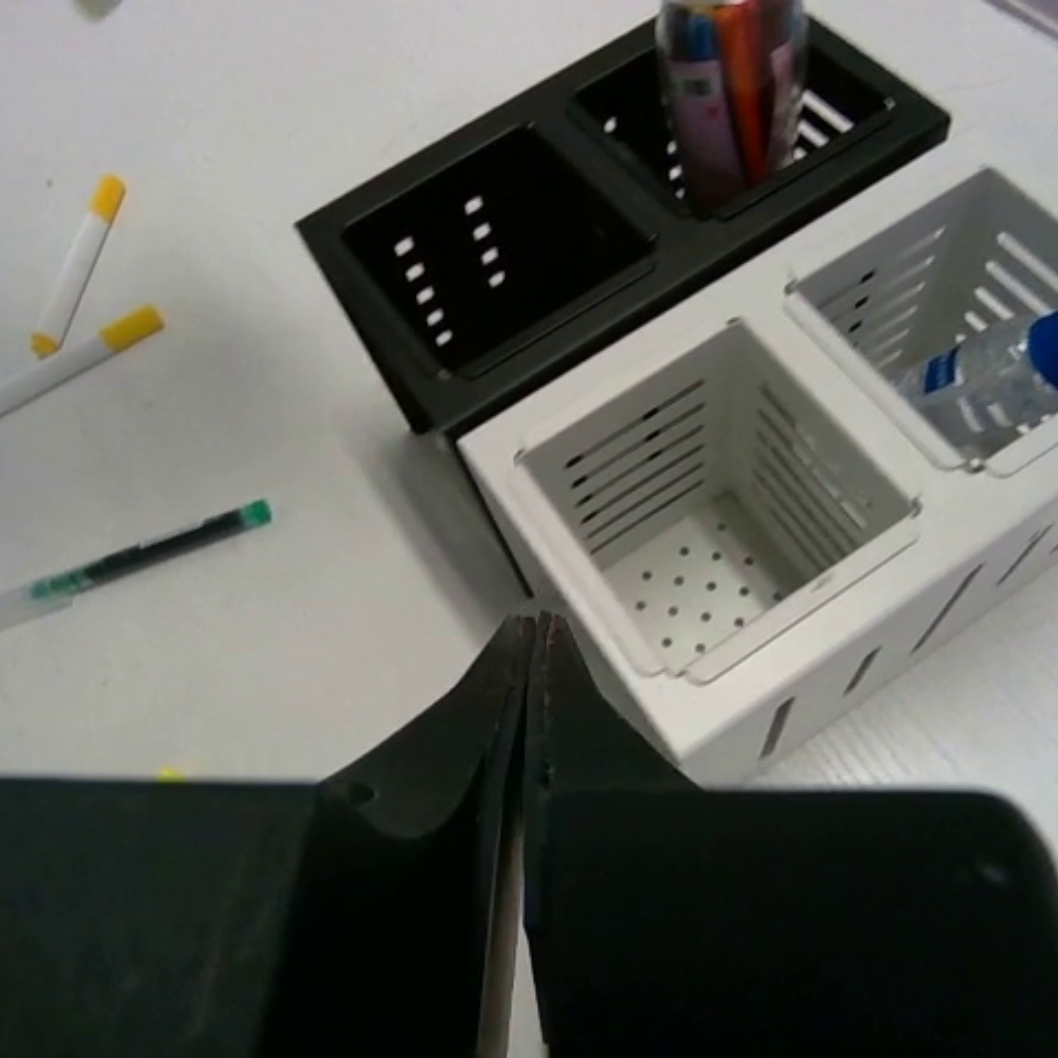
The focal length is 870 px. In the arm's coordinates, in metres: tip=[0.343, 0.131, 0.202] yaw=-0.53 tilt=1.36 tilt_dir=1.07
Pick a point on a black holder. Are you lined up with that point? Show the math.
Black holder: at (501, 254)
Going straight down, the gripper lands at: (623, 818)
Error right in the picture: about -0.039 m
Error up in the picture: about 0.204 m
Picture right, in the arm's axes = (cos(yaw), sin(yaw)) = (cos(-0.53), sin(-0.53)) = (0.863, -0.506)
Picture up, in the arm's axes = (-sin(yaw), cos(yaw)) = (0.506, 0.863)
Move = error right * picture right + error up * picture up = -0.039 * (0.863, -0.506) + 0.204 * (0.506, 0.863) = (0.070, 0.196) m
Goal = tip + move = (0.343, 0.131) + (0.070, 0.196) = (0.413, 0.327) m
Distance to move = sqrt(0.070^2 + 0.196^2) = 0.208 m
Lined up (within 0.02 m)? 0.208 >= 0.02, so no
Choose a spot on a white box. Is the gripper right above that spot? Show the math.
White box: at (757, 534)
Going straight down, the gripper lands at: (623, 818)
Error right in the picture: about 0.055 m
Error up in the picture: about 0.098 m
Picture right, in the arm's axes = (cos(yaw), sin(yaw)) = (cos(-0.53), sin(-0.53)) = (0.863, -0.506)
Picture up, in the arm's axes = (-sin(yaw), cos(yaw)) = (0.506, 0.863)
Move = error right * picture right + error up * picture up = 0.055 * (0.863, -0.506) + 0.098 * (0.506, 0.863) = (0.097, 0.057) m
Goal = tip + move = (0.343, 0.131) + (0.097, 0.057) = (0.440, 0.188) m
Distance to move = sqrt(0.097^2 + 0.057^2) = 0.113 m
Lined up (within 0.02 m)? 0.113 >= 0.02, so no
